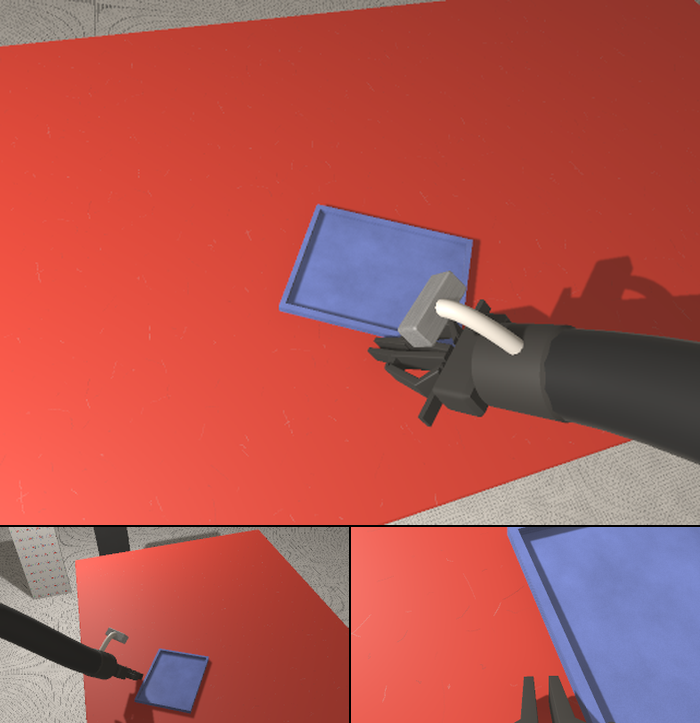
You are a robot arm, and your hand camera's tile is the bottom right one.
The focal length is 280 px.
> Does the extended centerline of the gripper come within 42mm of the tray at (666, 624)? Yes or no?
no
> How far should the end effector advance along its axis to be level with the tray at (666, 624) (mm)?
That'd be 33mm.
